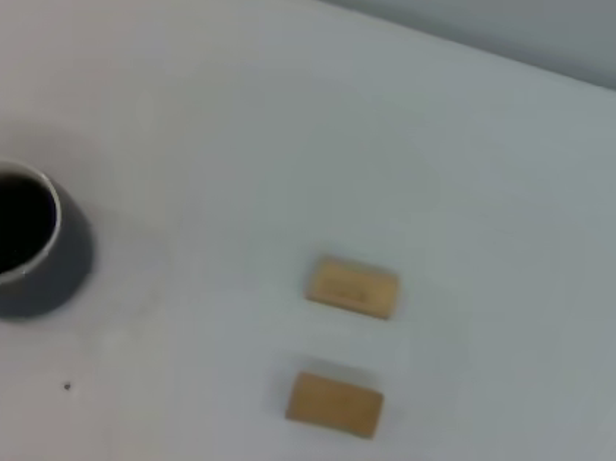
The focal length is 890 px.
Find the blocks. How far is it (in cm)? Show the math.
Position in the image: (332, 401)
Edge pixels: (291, 394), (379, 416)
Size in pixels = √((379 − 291)² + (416 − 394)²) = 91 px
True size ≈ 6.0 cm
Distance from the camera = focal length × true size / size in pixels = 890 × 6.0 / 91 = 58.7 cm
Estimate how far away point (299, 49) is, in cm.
69.6
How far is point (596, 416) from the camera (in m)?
0.66
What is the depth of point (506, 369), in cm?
65.5
